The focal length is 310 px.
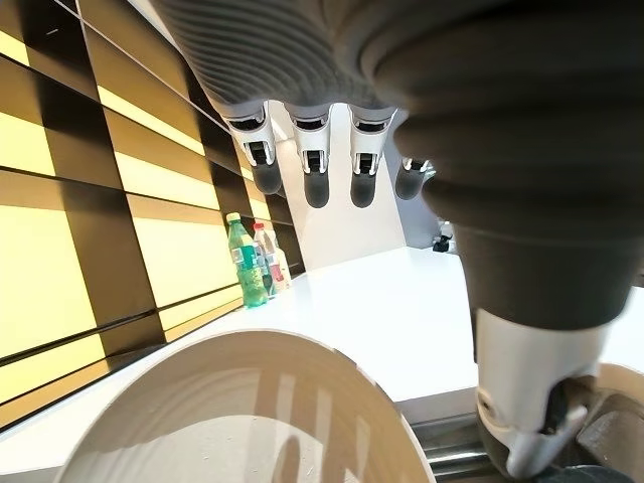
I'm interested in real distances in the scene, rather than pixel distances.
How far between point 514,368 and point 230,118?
12.3cm

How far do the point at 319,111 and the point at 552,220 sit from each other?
0.11 meters

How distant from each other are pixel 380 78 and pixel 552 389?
0.08 m

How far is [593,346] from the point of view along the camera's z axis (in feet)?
0.21

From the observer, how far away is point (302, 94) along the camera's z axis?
9.2 centimetres

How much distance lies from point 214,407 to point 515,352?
172 millimetres

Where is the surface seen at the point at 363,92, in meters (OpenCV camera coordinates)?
(0.009, -0.045, 0.085)

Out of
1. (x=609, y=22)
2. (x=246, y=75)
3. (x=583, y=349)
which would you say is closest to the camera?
(x=609, y=22)

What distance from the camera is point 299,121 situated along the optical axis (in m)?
0.16

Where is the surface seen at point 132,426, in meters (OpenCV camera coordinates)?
(-0.108, 0.092, 0.174)

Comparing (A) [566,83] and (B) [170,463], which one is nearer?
(A) [566,83]

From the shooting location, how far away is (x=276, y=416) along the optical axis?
0.18 meters

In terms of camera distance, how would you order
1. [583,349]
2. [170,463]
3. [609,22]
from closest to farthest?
[609,22] < [583,349] < [170,463]

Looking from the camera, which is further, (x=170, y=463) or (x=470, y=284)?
(x=170, y=463)

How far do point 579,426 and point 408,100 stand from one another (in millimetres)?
85

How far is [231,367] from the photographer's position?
19.0cm

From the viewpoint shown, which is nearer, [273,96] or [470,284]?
[470,284]

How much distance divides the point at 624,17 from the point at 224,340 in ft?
0.63

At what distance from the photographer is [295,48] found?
0.242ft

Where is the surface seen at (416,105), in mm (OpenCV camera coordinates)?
(17, -29, 60)

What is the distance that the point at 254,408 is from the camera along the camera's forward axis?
0.18m

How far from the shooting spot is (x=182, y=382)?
18.5 cm

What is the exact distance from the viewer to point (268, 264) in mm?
928
